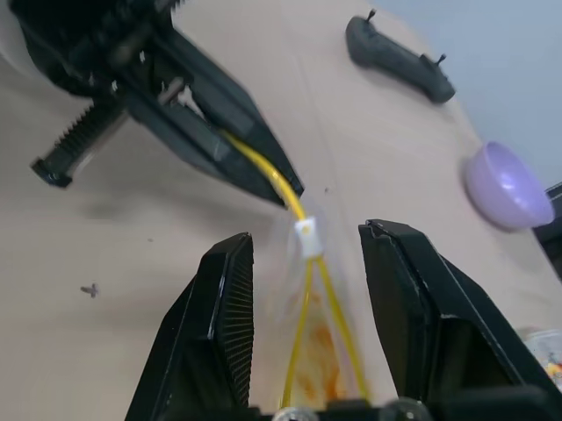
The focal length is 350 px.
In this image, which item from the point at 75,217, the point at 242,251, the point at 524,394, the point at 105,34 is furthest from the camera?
the point at 75,217

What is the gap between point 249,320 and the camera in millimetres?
85

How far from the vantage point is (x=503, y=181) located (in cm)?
48.0

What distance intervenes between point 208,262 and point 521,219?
1.562 feet

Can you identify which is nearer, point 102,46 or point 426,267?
point 426,267

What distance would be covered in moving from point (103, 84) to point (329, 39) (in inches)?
17.59

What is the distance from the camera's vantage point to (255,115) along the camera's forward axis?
0.440ft

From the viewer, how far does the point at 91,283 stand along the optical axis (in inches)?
7.15

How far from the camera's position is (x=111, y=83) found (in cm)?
12.7

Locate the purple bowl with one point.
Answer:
(509,186)

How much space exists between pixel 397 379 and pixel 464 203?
18.24 inches

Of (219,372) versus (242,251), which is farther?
(242,251)

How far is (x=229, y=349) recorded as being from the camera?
6.6cm

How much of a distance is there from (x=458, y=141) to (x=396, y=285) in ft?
1.94

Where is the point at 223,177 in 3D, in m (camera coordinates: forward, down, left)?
(0.133, -0.012, 0.021)

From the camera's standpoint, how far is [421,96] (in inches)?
23.02

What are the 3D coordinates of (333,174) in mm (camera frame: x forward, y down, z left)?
(340, -35, -55)

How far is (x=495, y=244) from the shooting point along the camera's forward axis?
0.46 m
